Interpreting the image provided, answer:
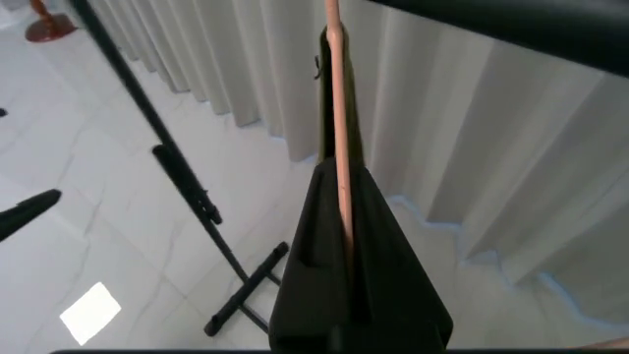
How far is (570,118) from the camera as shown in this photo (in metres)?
0.636

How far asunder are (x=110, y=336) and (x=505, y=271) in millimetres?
1358

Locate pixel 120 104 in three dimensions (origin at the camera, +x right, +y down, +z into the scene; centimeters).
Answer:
(-111.8, -41.3, 183.8)

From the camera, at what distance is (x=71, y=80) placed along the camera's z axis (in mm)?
2020

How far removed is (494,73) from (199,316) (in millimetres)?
1140

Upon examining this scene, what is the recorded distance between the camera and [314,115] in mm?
1264

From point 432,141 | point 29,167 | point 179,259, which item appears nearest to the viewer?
point 432,141

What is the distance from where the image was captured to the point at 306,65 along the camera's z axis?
1.091m

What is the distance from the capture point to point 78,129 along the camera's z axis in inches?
67.84

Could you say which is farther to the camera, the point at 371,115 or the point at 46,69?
the point at 46,69

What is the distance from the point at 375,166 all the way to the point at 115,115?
4.963 ft

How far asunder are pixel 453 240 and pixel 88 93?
2.167 m

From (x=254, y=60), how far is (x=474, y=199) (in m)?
0.935

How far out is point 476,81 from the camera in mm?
712

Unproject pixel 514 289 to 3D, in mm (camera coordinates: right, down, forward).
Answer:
(687, 387, 1058)

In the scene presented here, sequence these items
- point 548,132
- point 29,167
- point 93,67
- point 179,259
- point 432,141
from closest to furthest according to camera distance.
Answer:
point 548,132, point 432,141, point 179,259, point 29,167, point 93,67

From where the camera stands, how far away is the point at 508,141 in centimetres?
79.9

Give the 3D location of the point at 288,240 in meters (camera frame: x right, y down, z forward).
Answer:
(-0.090, 0.250, 1.225)

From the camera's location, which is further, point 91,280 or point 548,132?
point 91,280

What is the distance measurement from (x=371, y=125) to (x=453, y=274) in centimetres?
60.1

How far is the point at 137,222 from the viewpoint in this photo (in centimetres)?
134.7

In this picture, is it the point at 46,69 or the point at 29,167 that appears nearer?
the point at 29,167

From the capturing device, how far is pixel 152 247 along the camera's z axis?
1271 mm
